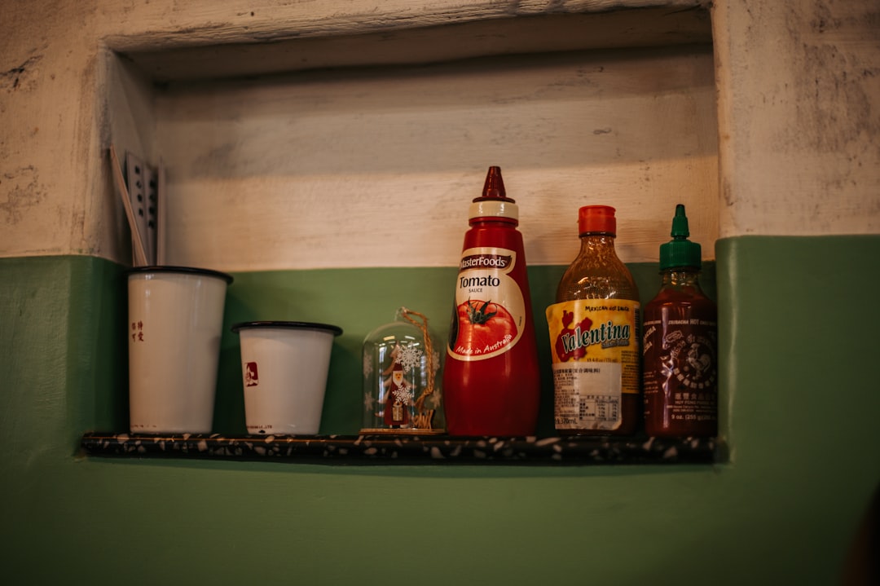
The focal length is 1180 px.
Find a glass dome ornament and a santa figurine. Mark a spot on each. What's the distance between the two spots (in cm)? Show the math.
Glass dome ornament: at (402, 377), depth ≈ 93.2 cm
Santa figurine: at (397, 395), depth ≈ 92.7 cm
Gap in the image plane ≈ 1.4 cm
Depth gap = 93.2 − 92.7 = 0.5 cm
Distance = √(gap in the image plane² + depth gap²) = √(1.4² + 0.5²) = 1.5 cm
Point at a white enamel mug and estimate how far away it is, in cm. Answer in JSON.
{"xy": [173, 347], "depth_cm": 92.2}
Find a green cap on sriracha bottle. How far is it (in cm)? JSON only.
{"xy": [679, 244], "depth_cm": 88.5}
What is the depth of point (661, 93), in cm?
97.1
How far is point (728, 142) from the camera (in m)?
0.857
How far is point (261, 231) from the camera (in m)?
1.009
